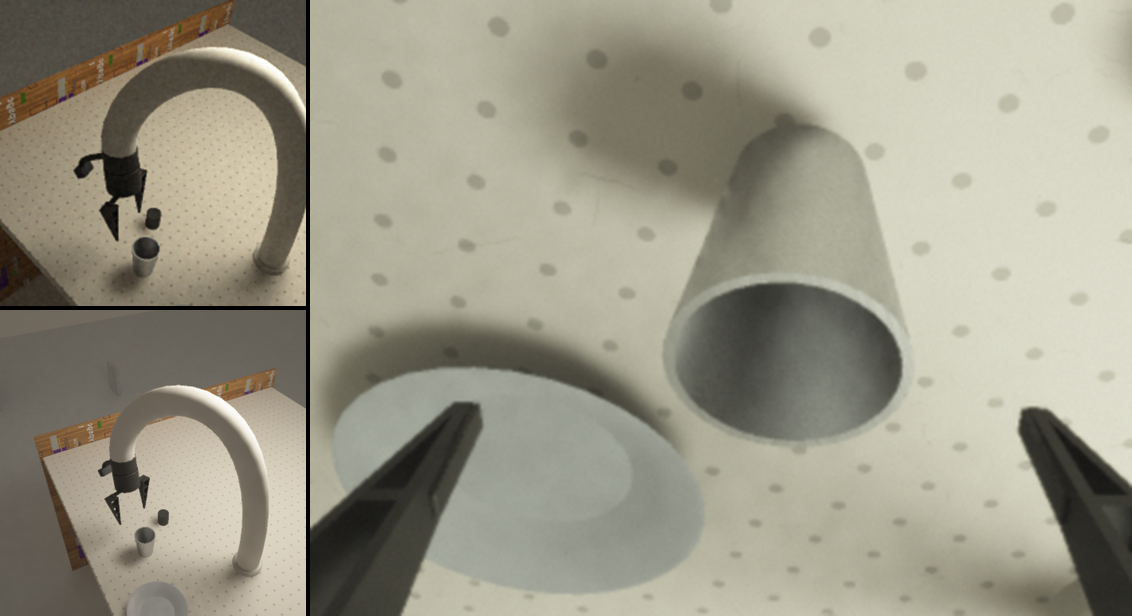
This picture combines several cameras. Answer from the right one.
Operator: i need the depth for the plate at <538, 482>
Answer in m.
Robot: About 0.413 m.
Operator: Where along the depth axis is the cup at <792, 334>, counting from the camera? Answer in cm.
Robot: About 26.2 cm.
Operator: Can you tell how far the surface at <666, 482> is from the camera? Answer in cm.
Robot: About 38.5 cm.
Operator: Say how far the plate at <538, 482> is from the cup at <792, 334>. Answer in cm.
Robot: About 20.2 cm.
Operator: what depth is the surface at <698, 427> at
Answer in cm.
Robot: About 37.8 cm.
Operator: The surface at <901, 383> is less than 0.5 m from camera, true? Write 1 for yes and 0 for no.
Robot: 1
